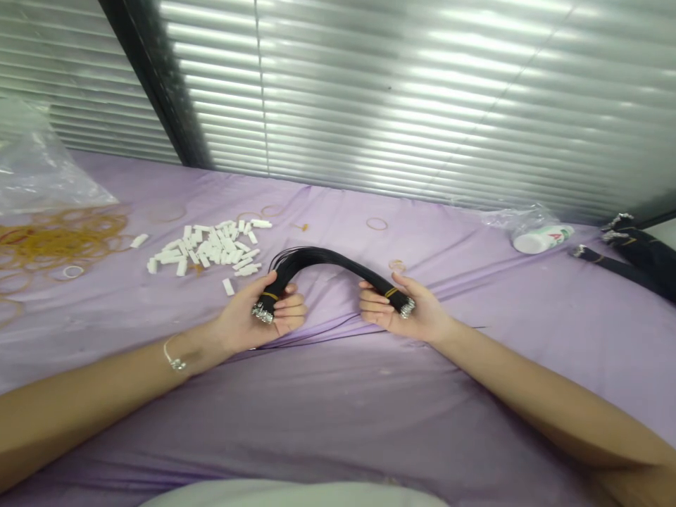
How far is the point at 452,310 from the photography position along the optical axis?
35.6 cm

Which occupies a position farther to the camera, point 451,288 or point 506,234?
point 506,234

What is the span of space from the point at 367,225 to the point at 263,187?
0.812 ft

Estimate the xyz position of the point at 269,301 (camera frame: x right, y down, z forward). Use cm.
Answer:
(-8.1, 7.4, 25.4)

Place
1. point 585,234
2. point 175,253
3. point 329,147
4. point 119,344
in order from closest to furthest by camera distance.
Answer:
point 119,344 < point 175,253 < point 329,147 < point 585,234

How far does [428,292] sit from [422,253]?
161 mm

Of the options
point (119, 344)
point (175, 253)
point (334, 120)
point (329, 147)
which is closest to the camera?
point (119, 344)

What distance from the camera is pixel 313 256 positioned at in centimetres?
31.6

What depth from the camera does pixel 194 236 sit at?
0.34 metres

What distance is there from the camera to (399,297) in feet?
0.96

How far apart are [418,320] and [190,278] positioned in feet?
1.04

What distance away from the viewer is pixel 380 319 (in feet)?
0.99

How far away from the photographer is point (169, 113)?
1.189 ft

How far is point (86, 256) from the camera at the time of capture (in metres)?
0.29

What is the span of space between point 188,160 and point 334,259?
437 millimetres

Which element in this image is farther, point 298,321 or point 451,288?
point 451,288

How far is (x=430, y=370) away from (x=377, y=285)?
15.0cm

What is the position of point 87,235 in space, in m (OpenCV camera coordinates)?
(-0.386, -0.037, 0.310)

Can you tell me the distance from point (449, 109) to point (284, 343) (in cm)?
54.8

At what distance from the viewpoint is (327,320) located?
296mm

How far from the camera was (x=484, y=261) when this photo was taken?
1.454 feet

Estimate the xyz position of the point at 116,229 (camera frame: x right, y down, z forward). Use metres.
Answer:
(-0.359, -0.052, 0.331)

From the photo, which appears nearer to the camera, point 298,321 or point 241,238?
point 298,321
